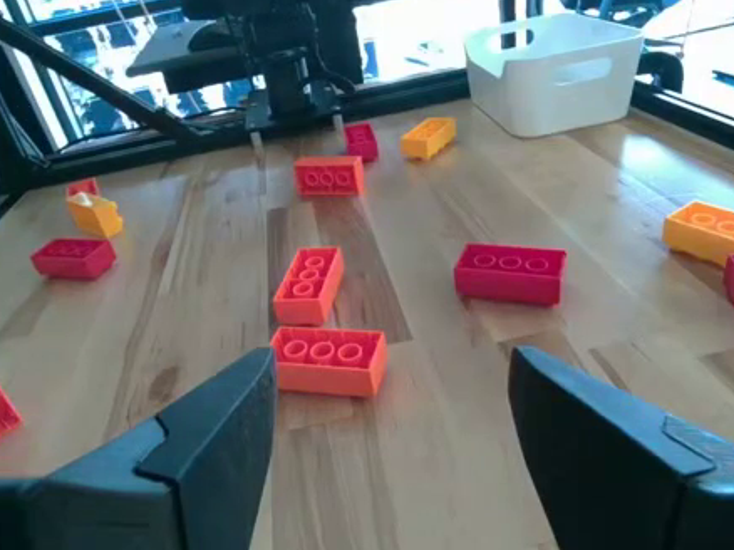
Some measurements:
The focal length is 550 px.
Pulling the orange block located at x=711, y=232 toward the side edge of the photo it's farthest from: left or right?
Left.
If the gripper moved left, as seen from its wrist camera, would that carry it toward the orange block located at x=711, y=232?
No.
